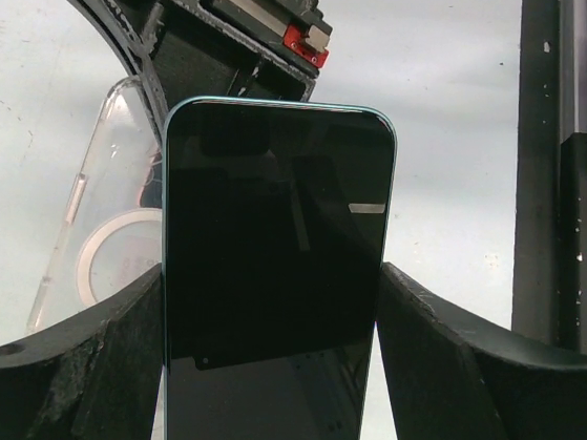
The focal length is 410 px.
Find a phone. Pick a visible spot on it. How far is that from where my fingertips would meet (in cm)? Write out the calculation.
Where the fingertips would meet: at (274, 273), depth ≈ 14.9 cm
Phone: at (277, 200), depth ≈ 12.8 cm
Ahead = object depth − fingertip depth = 12.8 − 14.9 = -2.1 cm
Right of the fingertips ≈ 0.1 cm
Down from the fingertips ≈ -2.5 cm
Distance = √(ahead² + right² + down²) = √((-2.1)² + 0.1² + (-2.5)²) = 3.3 cm
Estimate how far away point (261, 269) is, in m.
0.133
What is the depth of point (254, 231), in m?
0.129
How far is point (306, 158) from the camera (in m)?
0.127
